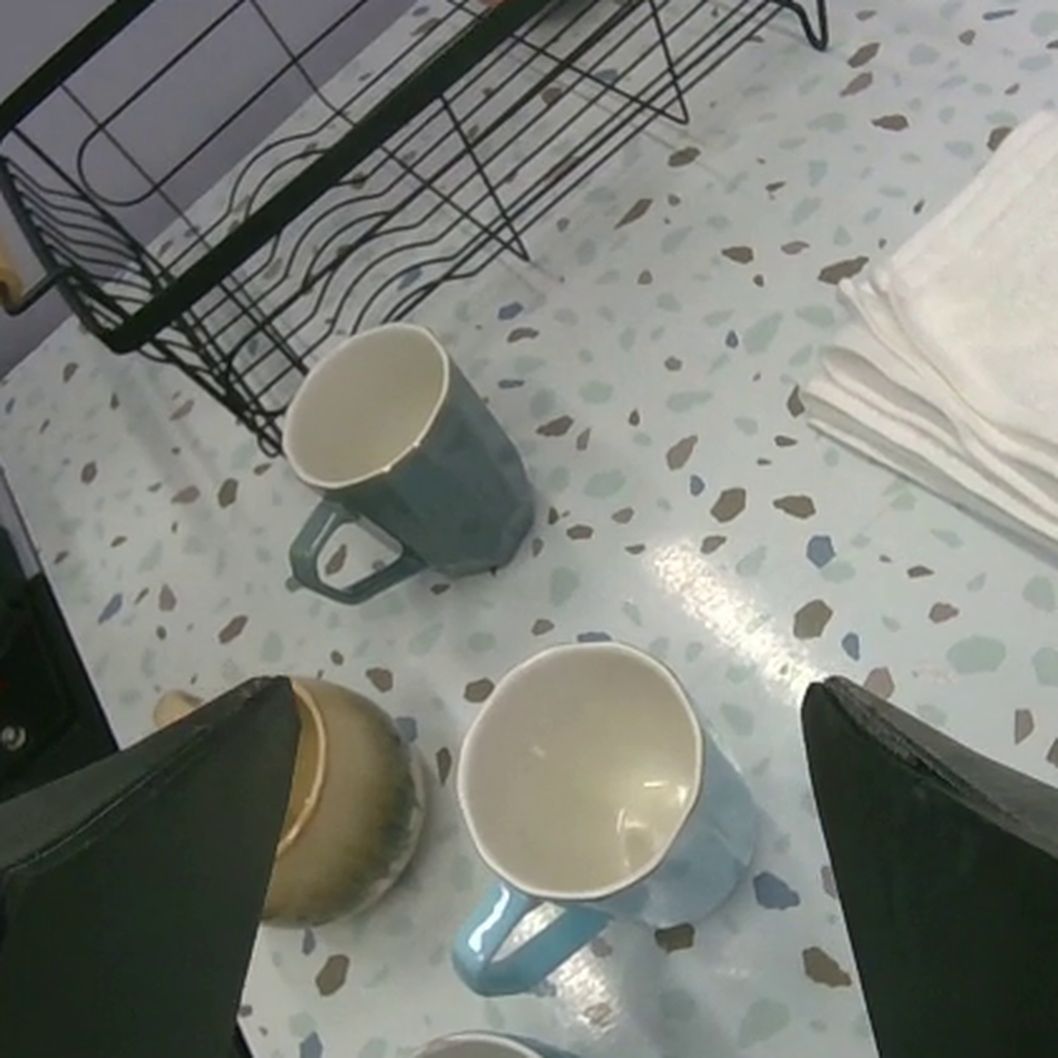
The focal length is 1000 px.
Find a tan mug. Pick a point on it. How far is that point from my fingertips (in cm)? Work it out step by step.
Where the fingertips would meet: at (544, 701), depth ≈ 14.9 cm
Tan mug: at (333, 807), depth ≈ 37.4 cm
Ahead = object depth - fingertip depth = 37.4 - 14.9 = 22.5 cm
Right of the fingertips ≈ -8.2 cm
Down from the fingertips ≈ 6.7 cm
Distance = √(ahead² + right² + down²) = √(22.5² + (-8.2)² + 6.7²) = 24.9 cm
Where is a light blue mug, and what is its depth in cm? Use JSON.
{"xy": [598, 782], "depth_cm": 37.4}
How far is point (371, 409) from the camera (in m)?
0.450
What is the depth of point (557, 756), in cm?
35.1
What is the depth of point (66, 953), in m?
0.081
